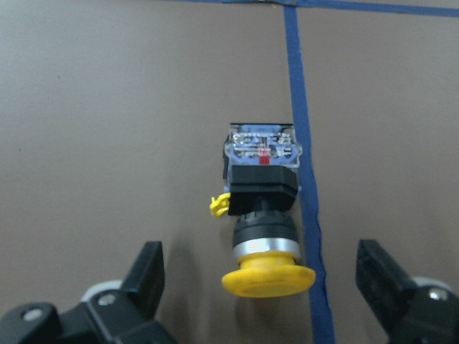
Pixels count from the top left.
Measured from the fingertips, the button at pixel (261, 207) is 1.0 inches away.
